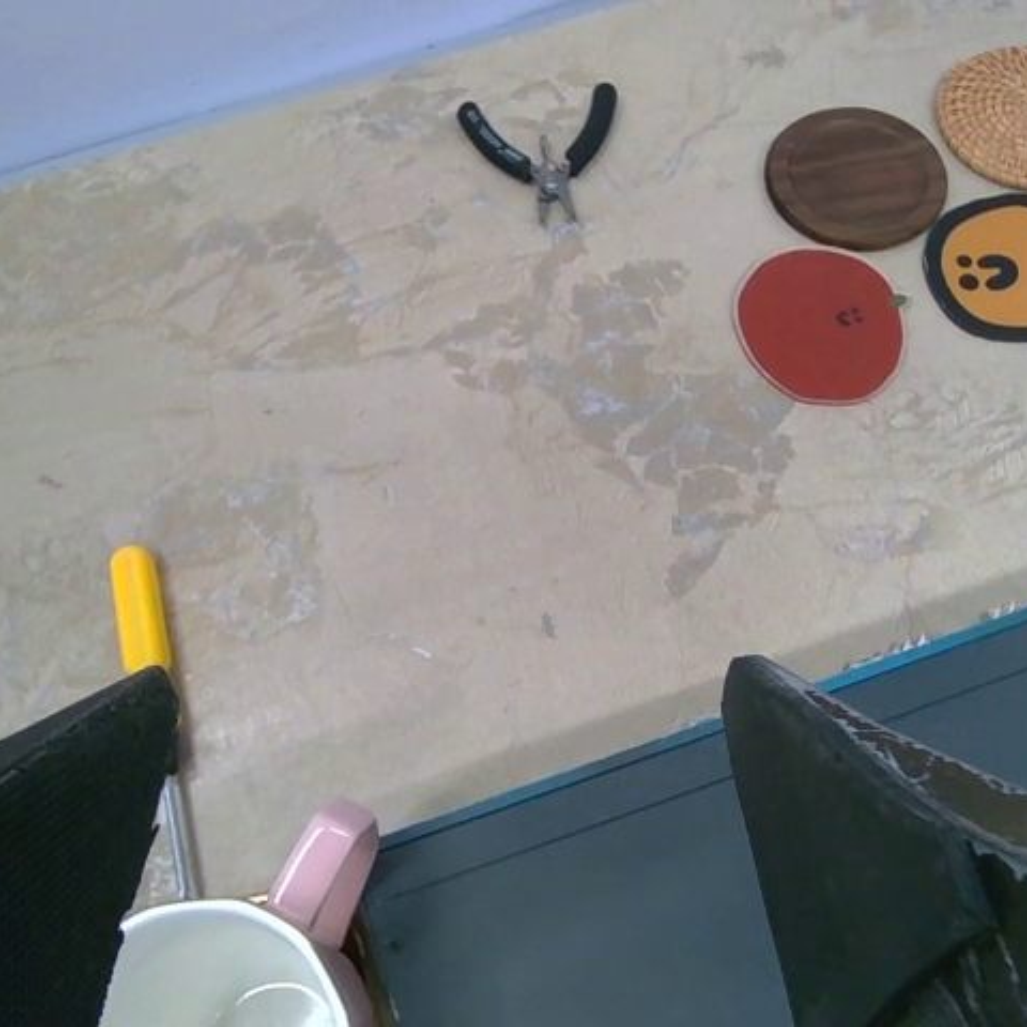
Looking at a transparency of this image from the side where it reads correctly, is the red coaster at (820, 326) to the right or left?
right
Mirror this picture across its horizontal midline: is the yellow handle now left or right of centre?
left
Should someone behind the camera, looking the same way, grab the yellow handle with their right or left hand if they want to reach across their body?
right
